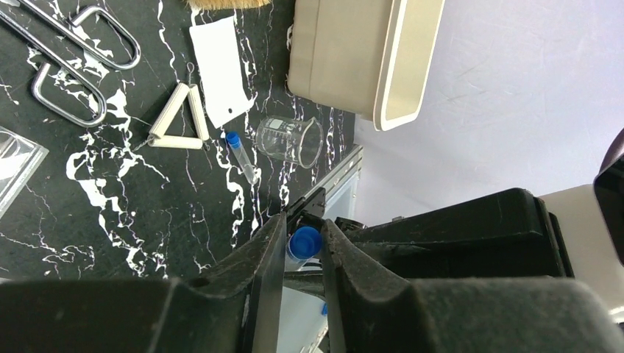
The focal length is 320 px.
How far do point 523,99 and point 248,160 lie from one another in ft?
1.619

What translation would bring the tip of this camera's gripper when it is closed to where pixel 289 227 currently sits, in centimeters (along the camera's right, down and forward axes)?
(-2.6, 6.3, 38.9)

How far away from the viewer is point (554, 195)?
0.507ft

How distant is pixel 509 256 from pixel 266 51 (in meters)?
0.327

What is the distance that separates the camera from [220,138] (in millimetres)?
350

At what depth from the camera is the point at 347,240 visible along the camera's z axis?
106mm

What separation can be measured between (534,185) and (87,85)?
71.2 centimetres

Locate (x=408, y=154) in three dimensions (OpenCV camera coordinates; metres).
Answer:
(0.227, -0.057, 0.706)

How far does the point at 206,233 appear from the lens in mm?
371

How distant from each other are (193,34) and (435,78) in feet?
1.589

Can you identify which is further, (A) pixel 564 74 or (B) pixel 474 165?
(B) pixel 474 165

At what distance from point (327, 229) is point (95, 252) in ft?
0.758

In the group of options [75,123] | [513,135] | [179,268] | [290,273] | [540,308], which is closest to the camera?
[540,308]

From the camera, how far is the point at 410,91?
20.19 inches

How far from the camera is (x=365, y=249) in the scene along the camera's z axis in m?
0.163

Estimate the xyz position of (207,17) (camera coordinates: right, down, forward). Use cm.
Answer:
(-9.1, -14.9, 28.9)

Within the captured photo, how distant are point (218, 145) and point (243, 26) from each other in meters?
0.128

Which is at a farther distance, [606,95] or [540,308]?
[606,95]

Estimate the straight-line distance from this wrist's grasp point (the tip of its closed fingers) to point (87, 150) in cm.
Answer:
18.3

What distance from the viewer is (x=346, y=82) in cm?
36.9

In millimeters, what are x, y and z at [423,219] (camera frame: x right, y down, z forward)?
(59, 20, 160)

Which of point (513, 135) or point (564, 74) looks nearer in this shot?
point (564, 74)

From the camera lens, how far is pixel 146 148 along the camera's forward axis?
10.79 inches

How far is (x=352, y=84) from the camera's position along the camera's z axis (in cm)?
36.5

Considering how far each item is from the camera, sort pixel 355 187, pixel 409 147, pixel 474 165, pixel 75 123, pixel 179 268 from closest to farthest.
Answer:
1. pixel 75 123
2. pixel 179 268
3. pixel 474 165
4. pixel 409 147
5. pixel 355 187

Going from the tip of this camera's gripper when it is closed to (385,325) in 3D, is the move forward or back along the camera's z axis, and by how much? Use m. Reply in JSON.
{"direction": "back", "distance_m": 0.106}

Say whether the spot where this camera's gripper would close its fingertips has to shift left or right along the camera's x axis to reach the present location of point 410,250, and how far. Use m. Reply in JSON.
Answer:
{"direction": "right", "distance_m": 0.055}
